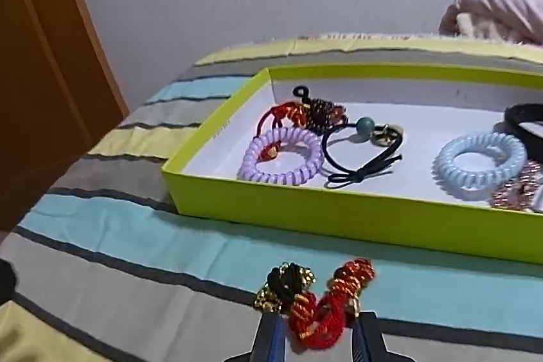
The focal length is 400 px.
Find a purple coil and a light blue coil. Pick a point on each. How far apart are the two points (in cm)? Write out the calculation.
Purple coil: at (287, 135), depth ≈ 26.0 cm
Light blue coil: at (505, 149), depth ≈ 21.5 cm
Gap across the image ≈ 13.3 cm
Depth gap = 26.0 - 21.5 = 4.5 cm
Straight-line distance = √(gap across the image² + depth gap²) = √(13.3² + 4.5²) = 14.0 cm
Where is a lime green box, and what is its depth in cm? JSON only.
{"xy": [437, 106], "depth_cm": 28.1}
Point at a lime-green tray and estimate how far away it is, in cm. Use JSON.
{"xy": [455, 227], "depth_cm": 16.9}
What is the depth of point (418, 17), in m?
1.214
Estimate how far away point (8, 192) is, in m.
1.132
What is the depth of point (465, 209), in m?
0.159
